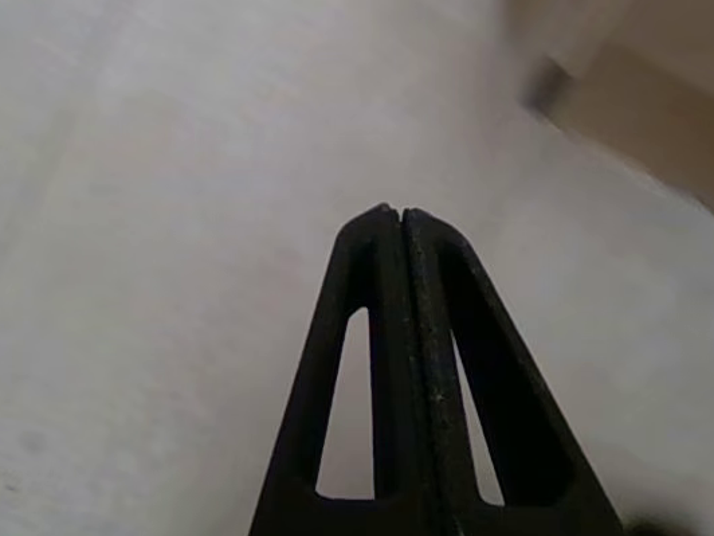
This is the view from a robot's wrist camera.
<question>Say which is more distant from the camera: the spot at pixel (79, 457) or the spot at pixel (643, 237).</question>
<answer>the spot at pixel (79, 457)</answer>
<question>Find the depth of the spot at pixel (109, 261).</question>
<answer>around 0.457 m</answer>
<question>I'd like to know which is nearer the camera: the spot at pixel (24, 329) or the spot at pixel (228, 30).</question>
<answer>the spot at pixel (228, 30)</answer>
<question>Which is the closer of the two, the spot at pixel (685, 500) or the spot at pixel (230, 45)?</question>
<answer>the spot at pixel (230, 45)</answer>
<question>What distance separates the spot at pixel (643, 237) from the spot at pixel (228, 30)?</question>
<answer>around 0.211 m</answer>
